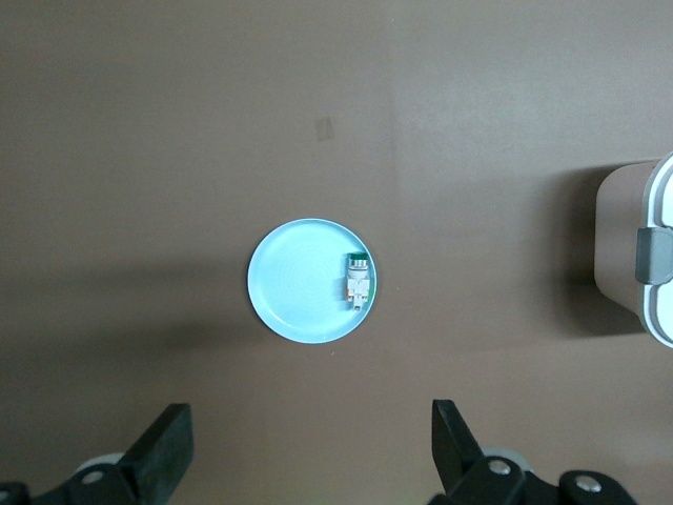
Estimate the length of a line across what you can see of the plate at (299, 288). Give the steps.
Actual size ≈ 18.4 cm
Opposite edges: (311, 219), (311, 344)
Size in the image = 344 − 219 = 125 px
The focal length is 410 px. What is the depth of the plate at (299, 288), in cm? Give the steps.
Distance = focal length × actual size ÷ size in the image = 410 × 18.4 ÷ 125 = 60.4 cm
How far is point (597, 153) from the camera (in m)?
0.57
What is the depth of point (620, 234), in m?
0.51
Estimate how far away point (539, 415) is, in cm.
64.6
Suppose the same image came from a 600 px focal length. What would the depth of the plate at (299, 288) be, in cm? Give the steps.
Distance = focal length × actual size ÷ size in the image = 600 × 18.4 ÷ 125 = 88.3 cm
